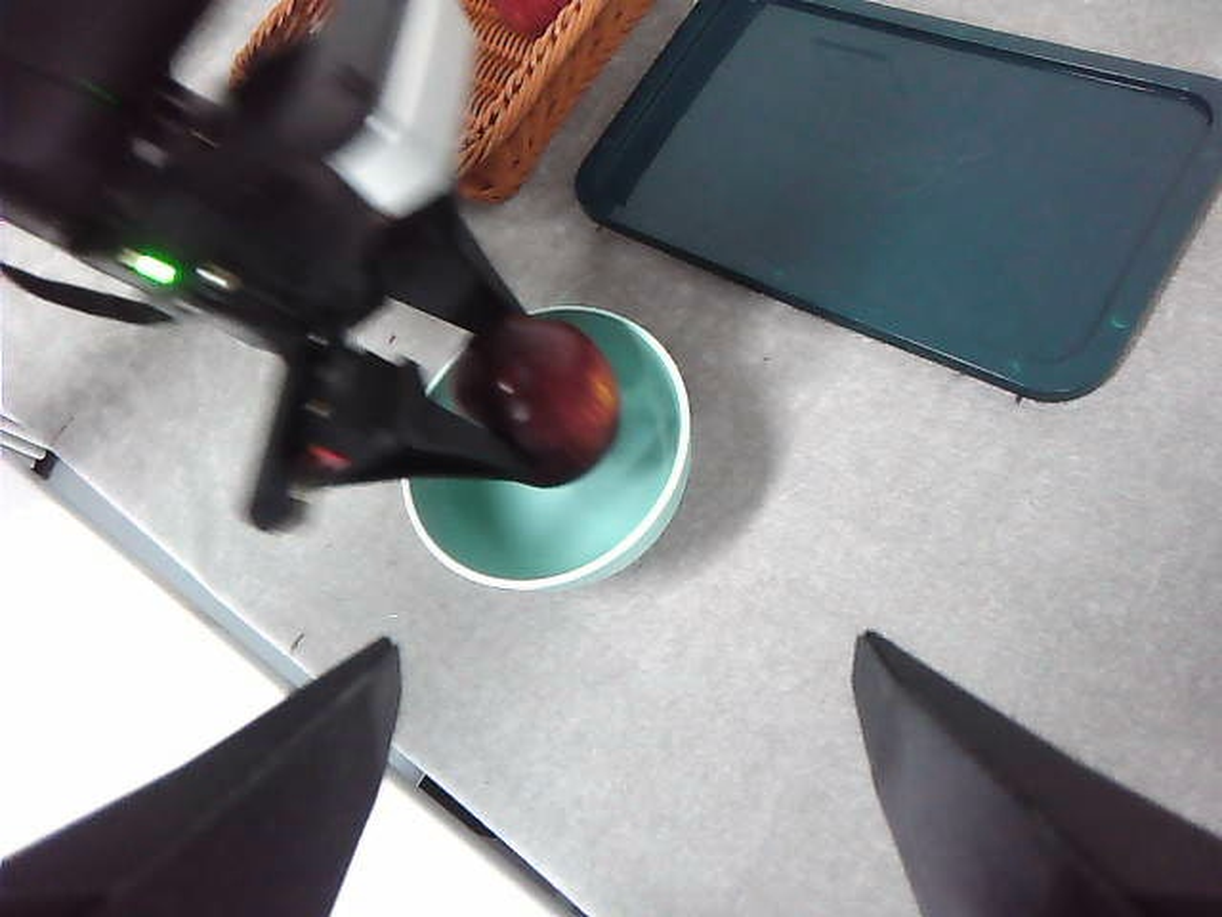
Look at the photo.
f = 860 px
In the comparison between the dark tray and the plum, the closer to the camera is the plum.
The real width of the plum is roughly 5.8 cm.
